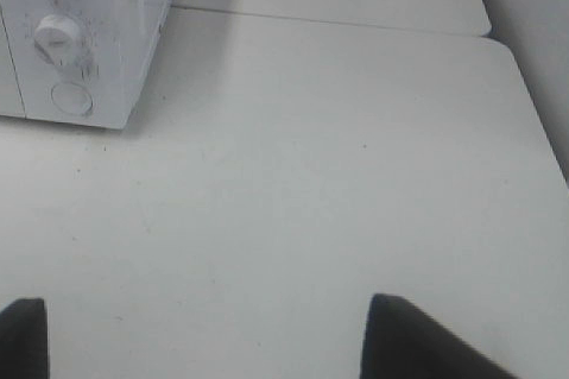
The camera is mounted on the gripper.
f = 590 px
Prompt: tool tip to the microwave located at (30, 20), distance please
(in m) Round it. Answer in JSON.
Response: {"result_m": 0.41}

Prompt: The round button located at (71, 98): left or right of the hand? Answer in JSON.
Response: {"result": "left"}

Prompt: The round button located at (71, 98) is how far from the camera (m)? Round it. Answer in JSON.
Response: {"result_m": 0.52}

